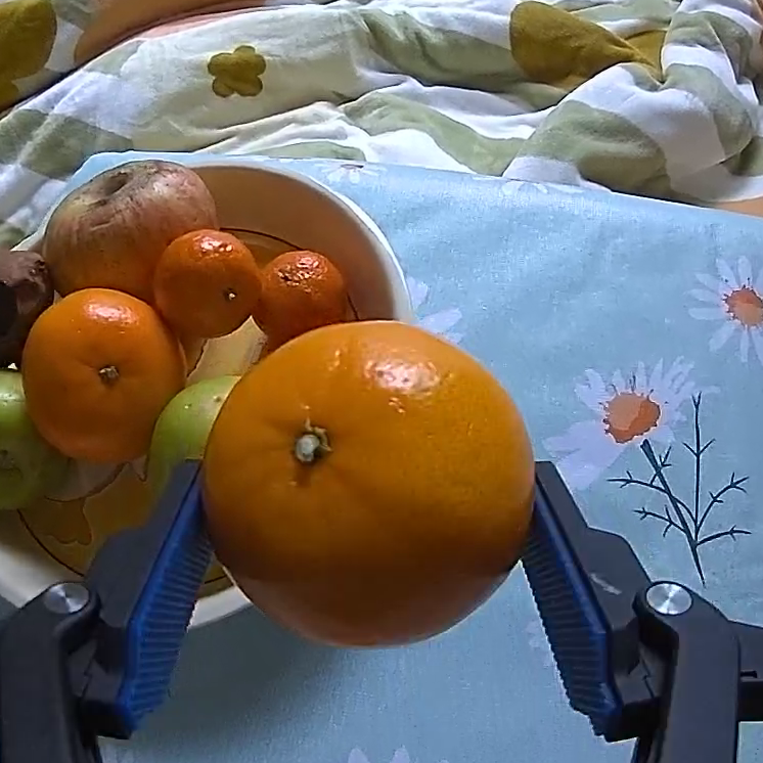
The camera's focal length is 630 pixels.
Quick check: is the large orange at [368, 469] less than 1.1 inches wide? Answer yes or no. no
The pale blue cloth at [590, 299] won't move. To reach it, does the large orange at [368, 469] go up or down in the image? up
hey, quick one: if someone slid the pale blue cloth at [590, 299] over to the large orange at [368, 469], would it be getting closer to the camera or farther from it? closer
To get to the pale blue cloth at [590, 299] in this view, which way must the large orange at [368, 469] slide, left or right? right
